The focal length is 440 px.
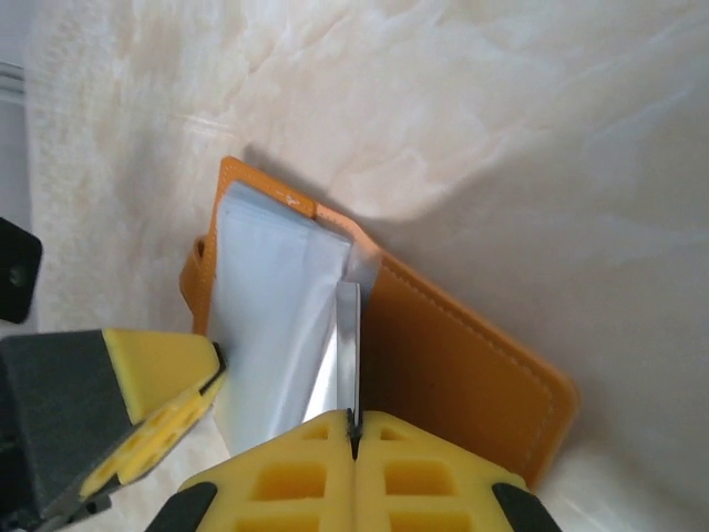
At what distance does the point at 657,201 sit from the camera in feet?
0.277

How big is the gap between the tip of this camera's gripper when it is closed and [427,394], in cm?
2.8

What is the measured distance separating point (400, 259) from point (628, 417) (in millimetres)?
68

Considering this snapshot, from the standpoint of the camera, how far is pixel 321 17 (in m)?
0.153

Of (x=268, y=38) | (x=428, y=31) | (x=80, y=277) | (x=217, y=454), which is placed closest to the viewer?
(x=428, y=31)

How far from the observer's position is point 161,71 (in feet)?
0.827

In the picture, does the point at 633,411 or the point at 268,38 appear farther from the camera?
the point at 268,38

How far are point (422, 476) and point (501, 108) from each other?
0.281ft

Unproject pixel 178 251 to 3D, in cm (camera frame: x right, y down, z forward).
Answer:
(-9.5, -1.1, 23.6)

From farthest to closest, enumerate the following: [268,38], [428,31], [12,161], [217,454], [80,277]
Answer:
[12,161] → [80,277] → [217,454] → [268,38] → [428,31]

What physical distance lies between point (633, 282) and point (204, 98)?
0.666 feet

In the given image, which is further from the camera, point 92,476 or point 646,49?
point 92,476

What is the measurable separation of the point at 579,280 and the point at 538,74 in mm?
48

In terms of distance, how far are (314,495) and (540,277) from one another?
0.068 meters

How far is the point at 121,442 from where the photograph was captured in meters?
0.140

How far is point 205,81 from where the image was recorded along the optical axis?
0.214m

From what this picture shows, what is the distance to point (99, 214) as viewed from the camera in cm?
33.8

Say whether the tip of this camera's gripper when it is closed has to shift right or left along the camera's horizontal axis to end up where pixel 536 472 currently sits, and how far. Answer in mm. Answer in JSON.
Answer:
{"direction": "right", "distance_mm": 40}

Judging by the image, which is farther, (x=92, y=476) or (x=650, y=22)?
(x=92, y=476)

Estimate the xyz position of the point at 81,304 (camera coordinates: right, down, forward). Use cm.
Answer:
(-23.7, 2.9, 37.5)

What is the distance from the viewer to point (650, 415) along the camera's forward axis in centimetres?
8.5

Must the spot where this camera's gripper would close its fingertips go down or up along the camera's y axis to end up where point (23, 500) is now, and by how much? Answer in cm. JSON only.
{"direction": "down", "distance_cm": 3.9}

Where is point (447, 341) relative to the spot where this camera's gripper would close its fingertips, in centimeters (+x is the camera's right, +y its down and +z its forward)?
(2.3, -1.7, 1.6)

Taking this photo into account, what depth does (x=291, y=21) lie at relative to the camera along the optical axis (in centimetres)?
16.5

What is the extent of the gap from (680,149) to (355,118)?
9.0 centimetres

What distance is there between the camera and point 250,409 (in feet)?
0.552

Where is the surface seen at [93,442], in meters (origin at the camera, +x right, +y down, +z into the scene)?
(-0.083, 0.055, 0.138)
